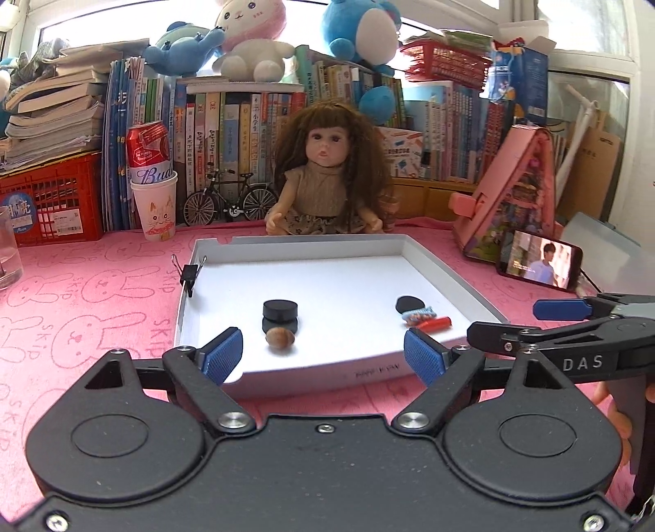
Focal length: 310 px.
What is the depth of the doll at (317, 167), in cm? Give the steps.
True size: about 18.6 cm
Endpoints: (274, 168), (389, 166)
Size in pixels = sqrt((389 - 274)^2 + (168 - 166)^2) = 115 px
Depth = focal length * true size / size in pixels = 310 * 18.6 / 115 = 50.1 cm
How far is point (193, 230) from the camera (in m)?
0.483
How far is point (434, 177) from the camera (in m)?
0.620
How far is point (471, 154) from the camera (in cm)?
66.2
